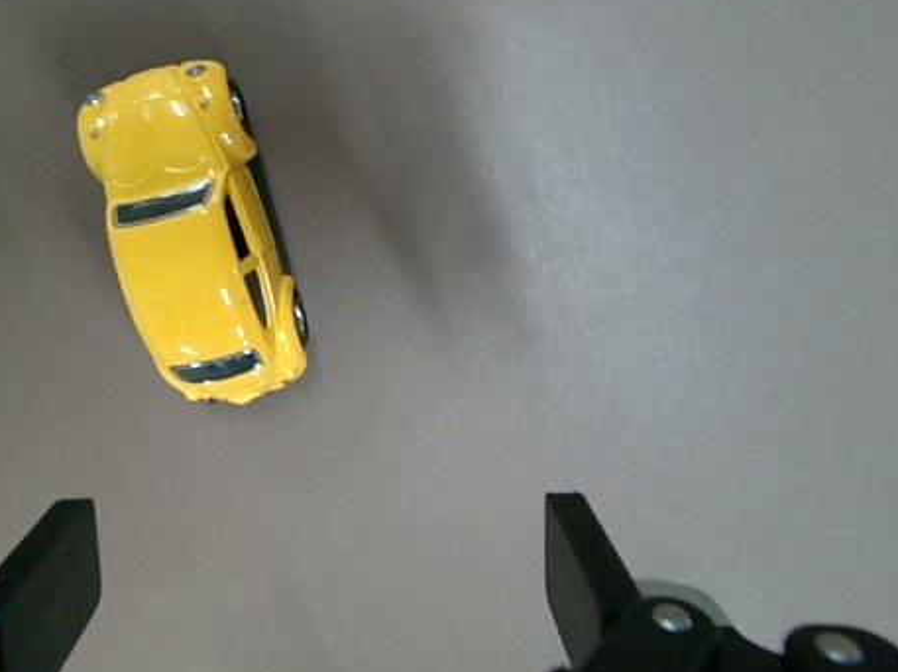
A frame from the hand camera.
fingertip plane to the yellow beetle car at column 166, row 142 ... 54 mm
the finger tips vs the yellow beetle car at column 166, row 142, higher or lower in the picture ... lower
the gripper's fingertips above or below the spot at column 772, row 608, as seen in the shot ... above
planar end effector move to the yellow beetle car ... 46 mm to the left, 78 mm up
